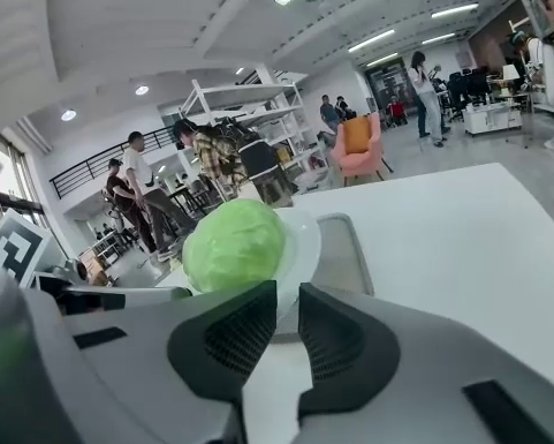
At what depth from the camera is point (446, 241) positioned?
18.1 centimetres

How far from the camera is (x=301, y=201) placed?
55.0 centimetres

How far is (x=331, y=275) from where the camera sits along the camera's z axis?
9.59 inches

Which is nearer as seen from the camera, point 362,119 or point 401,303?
point 401,303

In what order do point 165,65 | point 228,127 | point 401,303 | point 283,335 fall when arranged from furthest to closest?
point 165,65, point 228,127, point 283,335, point 401,303

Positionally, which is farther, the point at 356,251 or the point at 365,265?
the point at 356,251

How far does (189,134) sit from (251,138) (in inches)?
44.84

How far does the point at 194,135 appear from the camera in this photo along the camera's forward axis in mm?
1201

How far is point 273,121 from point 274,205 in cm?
234.3

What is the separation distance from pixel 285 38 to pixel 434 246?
421.3 cm

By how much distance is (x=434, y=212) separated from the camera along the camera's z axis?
231 mm

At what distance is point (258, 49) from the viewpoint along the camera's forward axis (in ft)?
8.07

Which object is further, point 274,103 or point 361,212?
point 274,103

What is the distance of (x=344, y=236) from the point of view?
0.30 m

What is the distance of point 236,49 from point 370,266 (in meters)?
3.86

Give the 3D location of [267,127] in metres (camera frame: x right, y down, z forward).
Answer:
(-0.155, -1.415, 2.375)

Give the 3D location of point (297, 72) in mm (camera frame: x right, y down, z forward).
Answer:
(520, -4096, 3708)

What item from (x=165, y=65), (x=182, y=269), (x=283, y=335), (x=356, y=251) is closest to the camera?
(x=283, y=335)

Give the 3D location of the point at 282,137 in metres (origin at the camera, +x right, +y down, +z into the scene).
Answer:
(0.074, -1.226, 2.347)

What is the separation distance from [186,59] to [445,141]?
4.44m

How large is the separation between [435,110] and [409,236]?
10.560ft

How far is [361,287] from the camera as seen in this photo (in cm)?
19.9

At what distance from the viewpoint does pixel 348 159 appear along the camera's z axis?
6.389 feet
